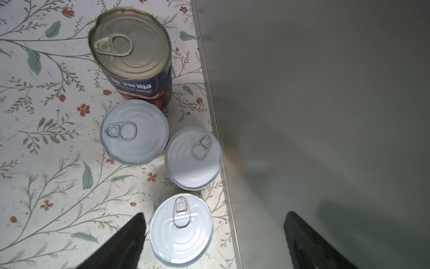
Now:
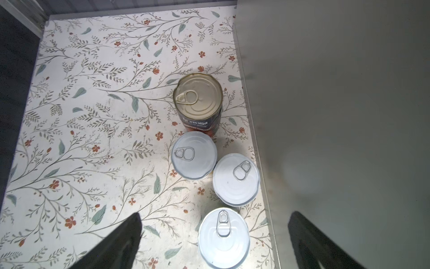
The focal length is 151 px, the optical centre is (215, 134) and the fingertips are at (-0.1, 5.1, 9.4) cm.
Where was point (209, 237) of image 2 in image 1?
[164, 231]
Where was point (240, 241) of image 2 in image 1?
[203, 227]
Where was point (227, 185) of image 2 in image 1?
[184, 166]
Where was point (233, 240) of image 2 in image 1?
[194, 228]
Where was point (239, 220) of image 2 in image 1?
[200, 204]
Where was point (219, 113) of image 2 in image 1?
[169, 75]
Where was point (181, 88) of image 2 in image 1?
[104, 30]
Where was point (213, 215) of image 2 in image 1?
[169, 204]
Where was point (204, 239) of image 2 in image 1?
[158, 234]
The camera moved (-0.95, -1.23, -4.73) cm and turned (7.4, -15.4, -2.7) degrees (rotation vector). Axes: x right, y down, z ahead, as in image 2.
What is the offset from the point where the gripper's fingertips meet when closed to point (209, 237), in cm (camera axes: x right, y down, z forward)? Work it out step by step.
Match in image 1: (164, 231)
Lens distortion: small, but non-square pixels can throw off triangulation
Estimated depth ≈ 21.6 cm
Right of the camera ≈ -0.8 cm
Down from the camera ≈ 13.7 cm
From the fingertips = (right, down, depth) − fingertips = (-0.8, 13.7, 21.6) − (-0.1, 5.1, 9.4) = (-0.7, 8.6, 12.2) cm
Between the fingers? no
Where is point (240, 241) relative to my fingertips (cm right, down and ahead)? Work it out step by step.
Match in image 1: (203, 227)
Lens distortion: small, but non-square pixels can throw off triangulation
Estimated depth ≈ 21.5 cm
Right of the camera ≈ 3.7 cm
Down from the camera ≈ 14.2 cm
From the fingertips = (right, down, depth) − fingertips = (3.7, 14.2, 21.5) − (-0.1, 5.1, 9.4) = (3.8, 9.1, 12.1) cm
Between the fingers? no
